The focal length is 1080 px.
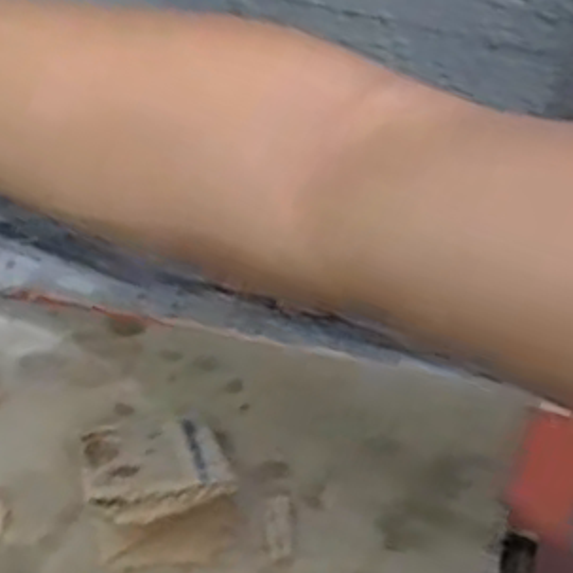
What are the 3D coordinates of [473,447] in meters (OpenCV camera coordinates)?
(0.080, 0.069, 0.473)

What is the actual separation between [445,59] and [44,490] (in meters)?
0.303

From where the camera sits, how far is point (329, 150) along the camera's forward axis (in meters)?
0.328

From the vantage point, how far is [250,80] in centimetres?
34.6

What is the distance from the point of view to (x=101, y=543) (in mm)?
428

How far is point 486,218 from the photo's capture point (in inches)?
11.47

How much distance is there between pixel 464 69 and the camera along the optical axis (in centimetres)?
57.7

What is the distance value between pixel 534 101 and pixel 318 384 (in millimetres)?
204

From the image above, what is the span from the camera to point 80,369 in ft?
1.608

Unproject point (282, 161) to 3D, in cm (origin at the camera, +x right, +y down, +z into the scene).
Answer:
(-0.1, -3.8, 33.3)

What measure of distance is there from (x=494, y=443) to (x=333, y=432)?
0.225 feet

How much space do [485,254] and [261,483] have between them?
0.642ft

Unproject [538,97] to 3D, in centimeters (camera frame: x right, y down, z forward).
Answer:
(13.1, -9.9, 58.1)

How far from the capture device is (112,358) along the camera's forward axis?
0.504 m

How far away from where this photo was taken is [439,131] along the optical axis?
0.317 m

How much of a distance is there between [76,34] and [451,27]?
0.254 m

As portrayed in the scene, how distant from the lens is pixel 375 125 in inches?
12.91
